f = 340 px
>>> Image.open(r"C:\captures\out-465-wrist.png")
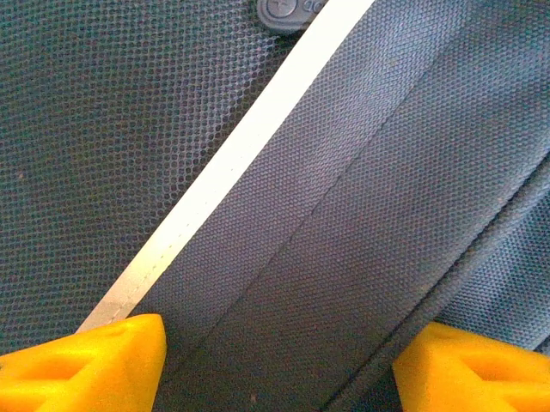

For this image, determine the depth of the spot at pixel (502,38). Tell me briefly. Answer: I'd say 7.4 centimeters.
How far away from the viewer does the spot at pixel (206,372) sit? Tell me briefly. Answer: Close to 9.1 centimeters.
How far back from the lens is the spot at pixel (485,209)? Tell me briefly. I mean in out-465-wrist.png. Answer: It's about 7.1 centimeters away.
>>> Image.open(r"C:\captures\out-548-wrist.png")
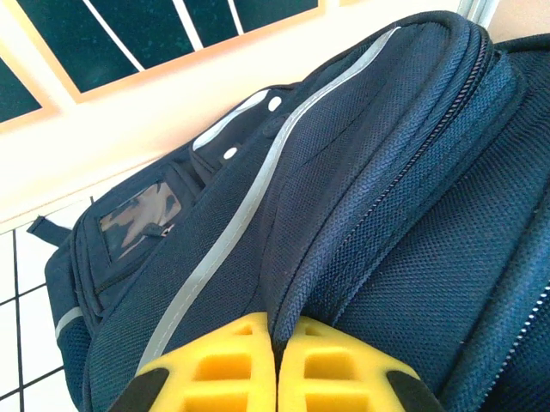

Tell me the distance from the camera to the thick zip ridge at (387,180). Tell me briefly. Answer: 8.4 centimeters or so.
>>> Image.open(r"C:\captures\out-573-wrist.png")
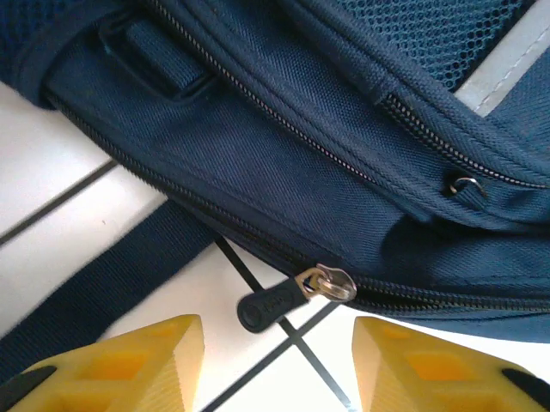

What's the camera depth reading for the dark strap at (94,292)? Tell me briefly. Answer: Depth: 12.3 centimeters.
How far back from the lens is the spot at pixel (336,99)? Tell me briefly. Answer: Approximately 9.1 centimeters.
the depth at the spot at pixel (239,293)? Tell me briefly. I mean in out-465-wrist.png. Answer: About 8.8 centimeters.
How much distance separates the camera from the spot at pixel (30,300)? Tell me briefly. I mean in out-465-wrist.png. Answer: Around 10.5 centimeters.
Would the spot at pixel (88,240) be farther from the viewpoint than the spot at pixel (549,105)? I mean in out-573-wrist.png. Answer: Yes.
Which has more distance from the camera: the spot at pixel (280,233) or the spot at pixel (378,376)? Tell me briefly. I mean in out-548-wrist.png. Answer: That's the spot at pixel (280,233).
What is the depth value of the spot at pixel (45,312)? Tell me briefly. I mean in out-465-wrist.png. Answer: Roughly 10.4 centimeters.
